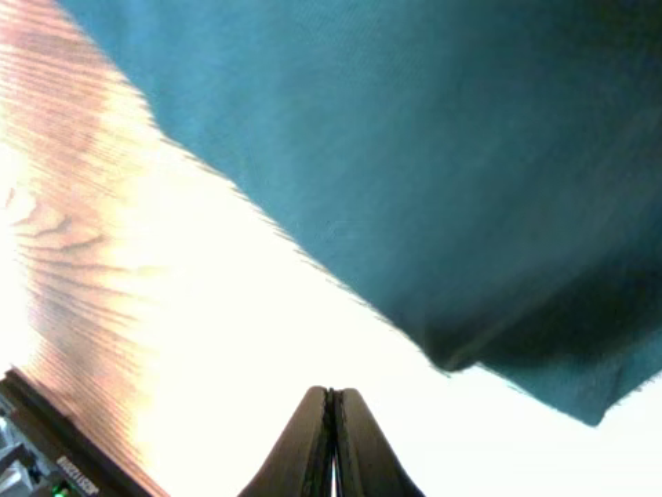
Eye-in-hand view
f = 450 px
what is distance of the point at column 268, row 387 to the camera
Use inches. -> About 7.6 inches.
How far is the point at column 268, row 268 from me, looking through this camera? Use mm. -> Close to 167 millimeters.
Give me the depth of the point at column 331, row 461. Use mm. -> That's 78 millimeters.
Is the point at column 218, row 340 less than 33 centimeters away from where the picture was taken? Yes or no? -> Yes.
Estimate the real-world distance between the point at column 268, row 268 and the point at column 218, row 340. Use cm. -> Just about 5.6 centimeters.
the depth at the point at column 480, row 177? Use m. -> Depth: 0.111 meters.
